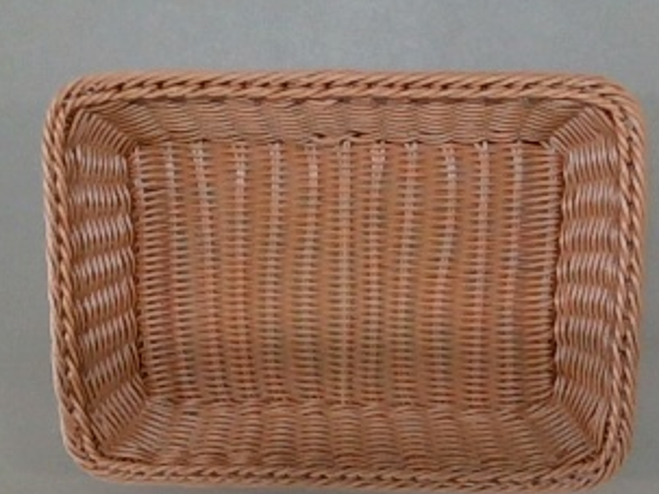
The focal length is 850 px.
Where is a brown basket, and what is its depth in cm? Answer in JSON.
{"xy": [357, 279], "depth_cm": 54.9}
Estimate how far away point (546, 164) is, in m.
0.532
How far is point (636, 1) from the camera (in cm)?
51.6
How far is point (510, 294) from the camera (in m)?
0.547
